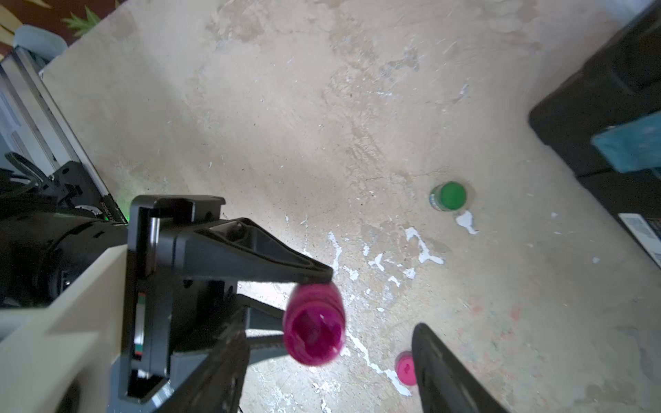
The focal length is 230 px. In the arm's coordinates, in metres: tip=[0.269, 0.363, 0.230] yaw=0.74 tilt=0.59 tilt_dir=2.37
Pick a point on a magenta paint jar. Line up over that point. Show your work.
Magenta paint jar: pixel (313, 320)
Where the gripper would land: (331, 325)
Offset right in the picture ≈ -0.009 m
Offset up in the picture ≈ 0.002 m
Picture right, in the arm's axes = (cos(yaw), sin(yaw)) = (cos(0.74), sin(0.74)) = (0.738, 0.674)
Picture up, in the arm's axes = (-sin(yaw), cos(yaw)) = (-0.674, 0.738)
Move = offset right * picture right + offset up * picture up = -0.009 * (0.738, 0.674) + 0.002 * (-0.674, 0.738) = (-0.008, -0.005) m
Target = tip + move = (0.269, 0.363) + (-0.008, -0.005) = (0.261, 0.358) m
Length of the move = sqrt((-0.008)^2 + (-0.005)^2) = 0.009 m
Already lined up (within 0.02 m)? 0.009 < 0.02, so yes
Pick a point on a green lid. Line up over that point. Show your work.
Green lid: pixel (451, 197)
Where the gripper would land: (331, 325)
Offset right in the picture ≈ 0.136 m
Offset up in the picture ≈ 0.083 m
Picture right, in the arm's axes = (cos(yaw), sin(yaw)) = (cos(0.74), sin(0.74)) = (0.738, 0.674)
Picture up, in the arm's axes = (-sin(yaw), cos(yaw)) = (-0.674, 0.738)
Move = offset right * picture right + offset up * picture up = 0.136 * (0.738, 0.674) + 0.083 * (-0.674, 0.738) = (0.044, 0.153) m
Target = tip + move = (0.269, 0.363) + (0.044, 0.153) = (0.313, 0.516) m
Length of the move = sqrt(0.044^2 + 0.153^2) = 0.159 m
Already lined up (within 0.02 m)? 0.159 >= 0.02, so no
